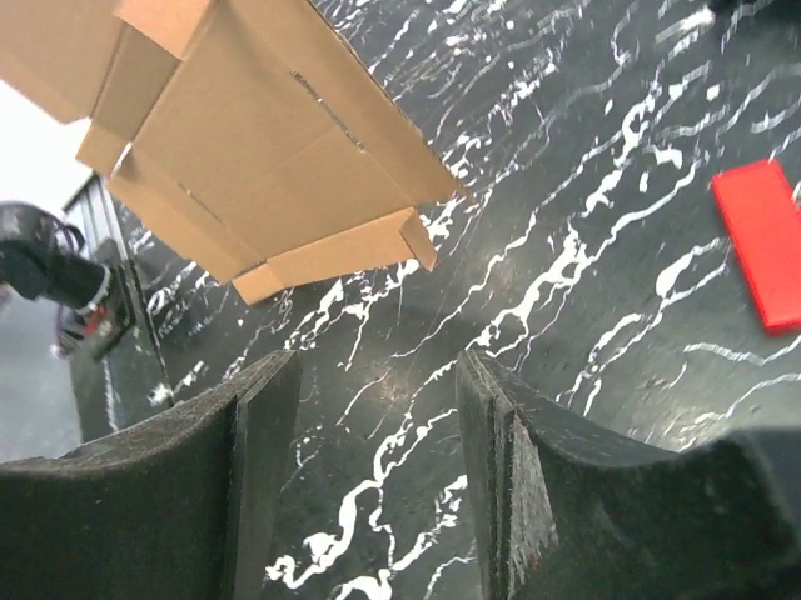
Query: Hey, can you tell me whether the gripper is to the left of the box @ x=243, y=131?
a. Yes
b. No
Result: b
Query: Is 10 cm forward too far, in the sense that the gripper's fingertips would go past the box @ x=243, y=131?
a. No
b. Yes
Result: a
Query: When the red block @ x=760, y=211 is moved to the box @ x=243, y=131, does it go right or left in the photo?
a. left
b. right
Result: a
